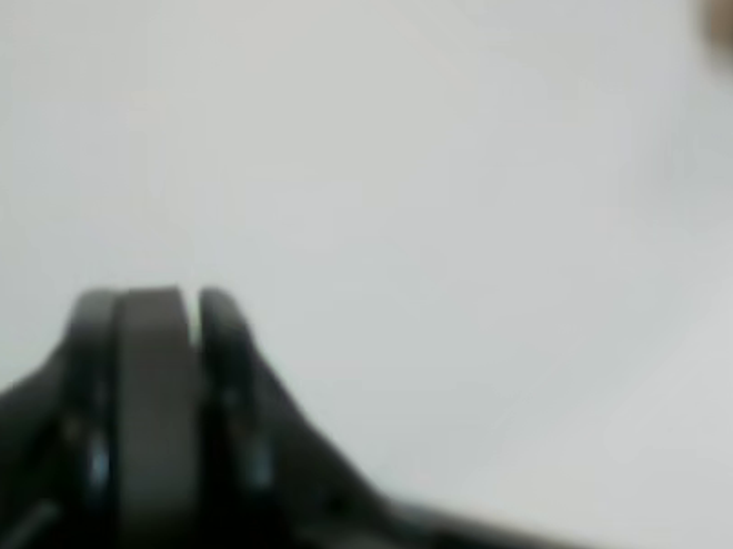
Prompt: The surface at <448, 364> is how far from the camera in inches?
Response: 8.0 inches

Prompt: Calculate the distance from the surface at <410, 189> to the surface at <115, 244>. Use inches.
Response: 2.4 inches

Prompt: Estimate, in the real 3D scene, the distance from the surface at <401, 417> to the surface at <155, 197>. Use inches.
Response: 2.7 inches

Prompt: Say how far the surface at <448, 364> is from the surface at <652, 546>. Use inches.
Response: 2.0 inches

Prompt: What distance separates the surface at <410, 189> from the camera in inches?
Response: 8.2 inches

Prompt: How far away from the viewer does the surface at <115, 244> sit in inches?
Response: 8.1 inches

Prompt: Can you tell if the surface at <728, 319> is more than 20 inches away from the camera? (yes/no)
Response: no

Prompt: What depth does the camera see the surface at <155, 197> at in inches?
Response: 8.1 inches

